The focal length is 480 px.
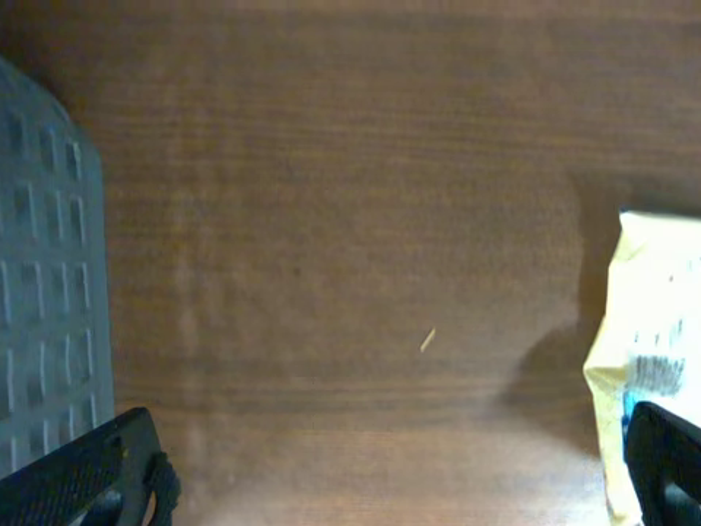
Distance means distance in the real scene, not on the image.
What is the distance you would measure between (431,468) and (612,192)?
0.736 ft

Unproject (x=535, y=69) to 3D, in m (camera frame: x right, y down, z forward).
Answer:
(0.126, -0.133, 0.313)

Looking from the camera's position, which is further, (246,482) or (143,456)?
(246,482)

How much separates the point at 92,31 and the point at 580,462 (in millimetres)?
439

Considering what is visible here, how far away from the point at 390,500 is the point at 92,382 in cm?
20.3

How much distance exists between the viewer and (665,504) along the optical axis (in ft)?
0.255

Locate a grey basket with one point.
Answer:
(0, 292)

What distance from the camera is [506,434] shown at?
12.21 inches

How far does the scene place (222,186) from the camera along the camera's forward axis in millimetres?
326

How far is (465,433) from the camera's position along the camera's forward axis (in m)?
0.312

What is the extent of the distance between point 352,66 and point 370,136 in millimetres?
49

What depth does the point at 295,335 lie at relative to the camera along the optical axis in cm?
32.1

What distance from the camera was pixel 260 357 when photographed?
0.323 m

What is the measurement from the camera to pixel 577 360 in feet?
1.008

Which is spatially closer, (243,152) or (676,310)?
(676,310)

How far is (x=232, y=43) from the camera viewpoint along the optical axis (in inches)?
12.89

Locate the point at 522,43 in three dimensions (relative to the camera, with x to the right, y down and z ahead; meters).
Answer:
(0.118, -0.151, 0.314)

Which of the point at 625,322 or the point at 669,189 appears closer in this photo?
the point at 625,322
